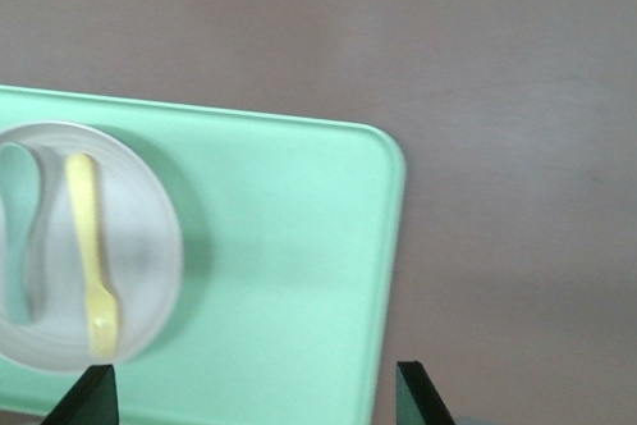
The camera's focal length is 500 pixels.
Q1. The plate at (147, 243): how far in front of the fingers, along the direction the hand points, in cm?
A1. About 22.7 centimetres

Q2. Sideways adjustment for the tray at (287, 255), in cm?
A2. 1.1 centimetres right

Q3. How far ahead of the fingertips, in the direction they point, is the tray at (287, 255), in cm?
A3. About 22.0 centimetres

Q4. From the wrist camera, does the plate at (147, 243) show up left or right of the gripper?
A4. Left

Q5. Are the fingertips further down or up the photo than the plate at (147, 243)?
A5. Down

